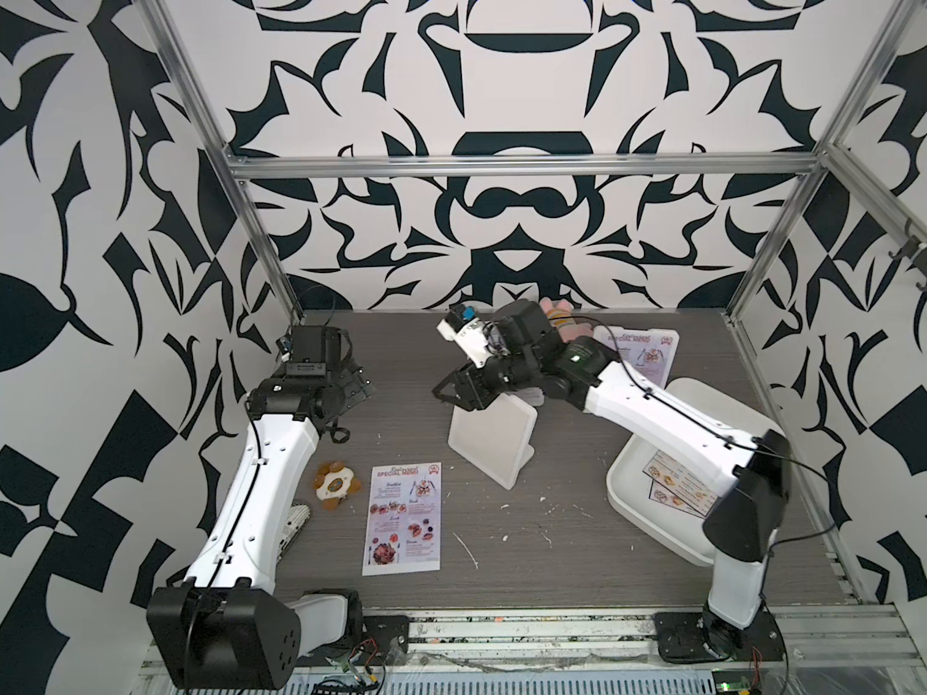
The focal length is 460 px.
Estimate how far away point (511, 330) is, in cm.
59.7
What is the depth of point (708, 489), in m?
0.50
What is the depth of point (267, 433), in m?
0.49
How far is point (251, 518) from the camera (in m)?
0.43
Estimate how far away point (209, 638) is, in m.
0.42
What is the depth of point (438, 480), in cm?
93.2
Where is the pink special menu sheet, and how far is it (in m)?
(402, 534), 0.868 m
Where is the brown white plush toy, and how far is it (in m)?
(334, 481), 0.898 m
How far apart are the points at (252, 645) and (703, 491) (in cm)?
80.9
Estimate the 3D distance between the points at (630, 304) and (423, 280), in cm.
55.5
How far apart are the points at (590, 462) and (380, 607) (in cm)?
47.6
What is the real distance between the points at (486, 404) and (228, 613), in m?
0.38
